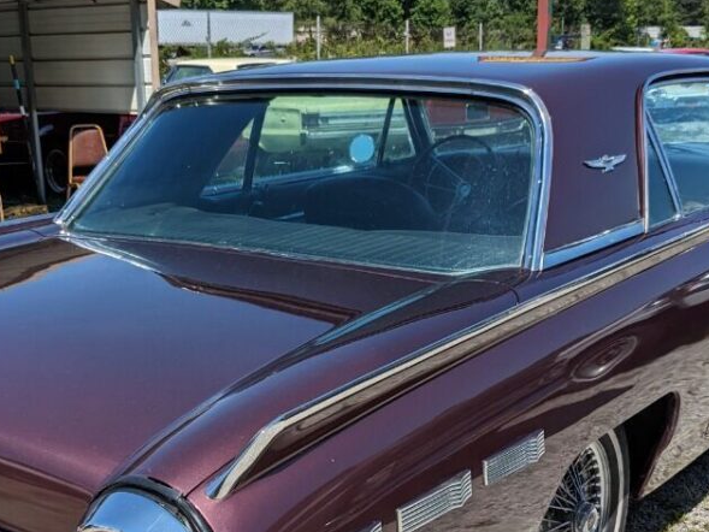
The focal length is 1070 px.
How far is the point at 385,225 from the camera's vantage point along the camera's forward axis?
2.90 metres

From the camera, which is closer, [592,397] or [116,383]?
[116,383]

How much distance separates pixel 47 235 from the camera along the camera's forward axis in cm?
338

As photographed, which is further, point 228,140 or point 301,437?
point 228,140

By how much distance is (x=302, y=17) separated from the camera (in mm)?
50123

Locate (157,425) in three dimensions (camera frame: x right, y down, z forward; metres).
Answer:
(-0.35, 0.28, 1.89)

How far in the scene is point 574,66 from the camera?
3.15 meters

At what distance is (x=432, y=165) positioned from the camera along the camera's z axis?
306cm

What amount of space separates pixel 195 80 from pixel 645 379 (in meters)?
1.76

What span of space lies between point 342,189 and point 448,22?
42260 millimetres

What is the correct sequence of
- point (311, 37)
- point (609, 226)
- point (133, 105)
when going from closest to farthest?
point (609, 226) → point (133, 105) → point (311, 37)

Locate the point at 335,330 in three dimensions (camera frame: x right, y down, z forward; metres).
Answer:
(-0.04, 0.14, 2.25)

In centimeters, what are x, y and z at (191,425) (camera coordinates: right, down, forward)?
(-28, 27, 180)

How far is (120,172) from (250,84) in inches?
20.2

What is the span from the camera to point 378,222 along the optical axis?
292cm

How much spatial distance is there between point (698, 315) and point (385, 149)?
1031mm

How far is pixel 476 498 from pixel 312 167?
151 centimetres

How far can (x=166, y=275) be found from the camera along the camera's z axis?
9.10 feet

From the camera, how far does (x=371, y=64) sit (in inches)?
131

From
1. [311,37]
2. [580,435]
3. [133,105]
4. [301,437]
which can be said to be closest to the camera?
[301,437]

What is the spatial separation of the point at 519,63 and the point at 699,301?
87 cm

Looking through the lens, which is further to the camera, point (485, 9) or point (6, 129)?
point (485, 9)

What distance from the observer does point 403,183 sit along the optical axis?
9.92 feet
